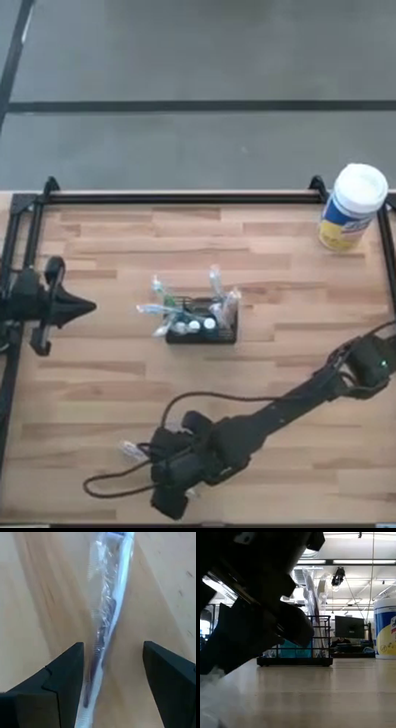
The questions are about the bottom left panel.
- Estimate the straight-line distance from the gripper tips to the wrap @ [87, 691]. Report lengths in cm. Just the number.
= 2.7
